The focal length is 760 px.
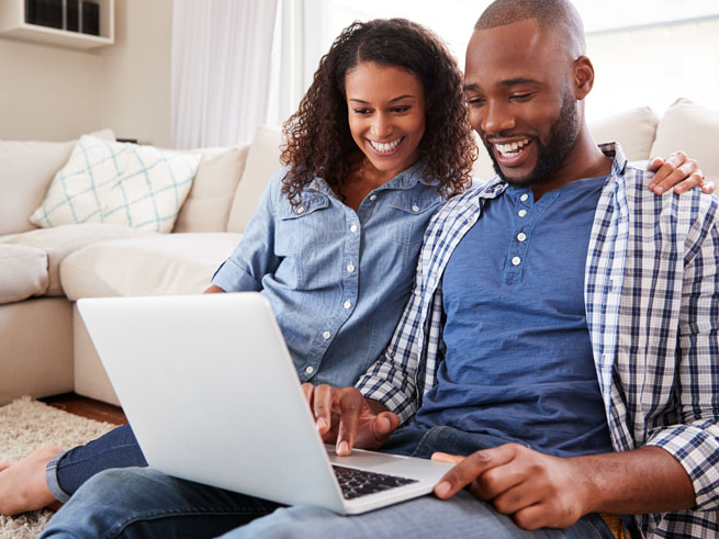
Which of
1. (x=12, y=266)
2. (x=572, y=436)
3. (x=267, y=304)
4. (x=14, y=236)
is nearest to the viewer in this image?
(x=267, y=304)

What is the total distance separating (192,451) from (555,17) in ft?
2.49

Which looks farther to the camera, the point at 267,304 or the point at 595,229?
the point at 595,229

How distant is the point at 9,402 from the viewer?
7.16 feet

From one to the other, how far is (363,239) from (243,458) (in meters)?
0.58

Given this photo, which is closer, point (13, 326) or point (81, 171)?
point (13, 326)

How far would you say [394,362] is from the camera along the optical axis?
1.19m

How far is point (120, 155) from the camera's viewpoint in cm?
299

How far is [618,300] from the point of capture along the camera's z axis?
36.4 inches

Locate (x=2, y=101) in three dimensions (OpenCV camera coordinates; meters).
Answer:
(-1.82, -0.86, 3.80)

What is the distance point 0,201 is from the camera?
2.85 metres

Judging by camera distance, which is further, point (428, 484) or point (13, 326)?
point (13, 326)

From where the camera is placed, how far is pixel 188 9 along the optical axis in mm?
3627

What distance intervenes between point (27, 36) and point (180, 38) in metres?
0.81

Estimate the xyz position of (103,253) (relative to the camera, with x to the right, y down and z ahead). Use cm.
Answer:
(-76, -5, 223)

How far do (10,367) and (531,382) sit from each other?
1.74m

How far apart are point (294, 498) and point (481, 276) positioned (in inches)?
18.2

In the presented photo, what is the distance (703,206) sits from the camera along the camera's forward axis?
0.96 m

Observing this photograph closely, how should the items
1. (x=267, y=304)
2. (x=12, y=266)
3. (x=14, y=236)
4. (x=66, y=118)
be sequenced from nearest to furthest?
(x=267, y=304), (x=12, y=266), (x=14, y=236), (x=66, y=118)

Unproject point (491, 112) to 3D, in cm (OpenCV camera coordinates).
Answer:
(19, -22, 107)

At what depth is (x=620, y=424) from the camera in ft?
3.01

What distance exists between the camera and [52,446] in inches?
55.6

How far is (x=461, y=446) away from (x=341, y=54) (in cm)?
75
